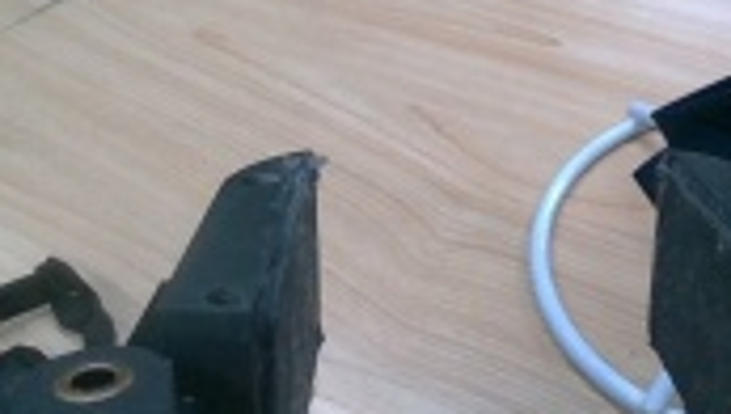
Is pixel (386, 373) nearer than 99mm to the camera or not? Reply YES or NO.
NO

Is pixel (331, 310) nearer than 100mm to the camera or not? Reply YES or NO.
NO

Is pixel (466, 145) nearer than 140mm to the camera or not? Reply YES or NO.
NO

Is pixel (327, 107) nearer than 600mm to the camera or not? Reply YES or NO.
YES

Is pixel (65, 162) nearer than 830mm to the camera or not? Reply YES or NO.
YES

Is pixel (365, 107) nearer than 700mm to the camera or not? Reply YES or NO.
YES

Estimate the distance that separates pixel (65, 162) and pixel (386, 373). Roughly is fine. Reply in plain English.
Pixel (65, 162) and pixel (386, 373) are 161mm apart.

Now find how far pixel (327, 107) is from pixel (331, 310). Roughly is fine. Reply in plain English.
From pixel (331, 310) to pixel (327, 107) it is 97mm.

